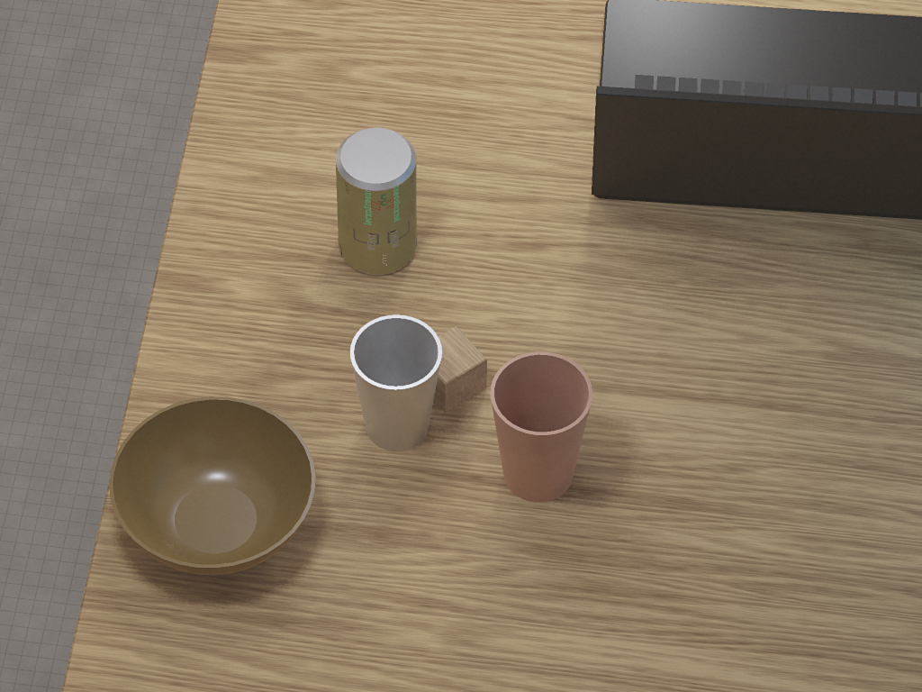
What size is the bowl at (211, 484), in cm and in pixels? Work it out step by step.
Physical span ≈ 15.6 cm
Opposite edges: (124, 440), (298, 528)
Span in pixels = √((298 - 124)² + (528 - 440)²) = 195 px
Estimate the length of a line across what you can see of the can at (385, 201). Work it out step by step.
Physical span ≈ 6.5 cm
Opposite edges: (337, 201), (416, 201)
Span in pixels = 416 - 337 = 79 px
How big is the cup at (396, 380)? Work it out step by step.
Physical span ≈ 11.5 cm
Opposite edges: (396, 315), (396, 450)
Span in pixels = 450 - 315 = 135 px
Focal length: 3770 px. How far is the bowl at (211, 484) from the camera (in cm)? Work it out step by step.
Depth = focal length · physical span / span in pixels = 3770 · 15.6 / 195 = 301.6 cm
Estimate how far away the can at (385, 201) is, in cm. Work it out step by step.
Depth = focal length · physical span / span in pixels = 3770 · 6.5 / 79 = 310.2 cm
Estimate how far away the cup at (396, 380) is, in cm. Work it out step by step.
Depth = focal length · physical span / span in pixels = 3770 · 11.5 / 135 = 321.1 cm
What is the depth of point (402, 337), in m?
3.02
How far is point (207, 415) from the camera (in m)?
3.02
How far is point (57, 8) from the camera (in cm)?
417.8
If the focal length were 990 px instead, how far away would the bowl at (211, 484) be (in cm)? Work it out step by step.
Depth = focal length · physical span / span in pixels = 990 · 15.6 / 195 = 79.2 cm
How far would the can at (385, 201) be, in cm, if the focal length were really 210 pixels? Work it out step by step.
Depth = focal length · physical span / span in pixels = 210 · 6.5 / 79 = 17.3 cm
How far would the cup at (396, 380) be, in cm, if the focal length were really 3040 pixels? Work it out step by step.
Depth = focal length · physical span / span in pixels = 3040 · 11.5 / 135 = 259.0 cm
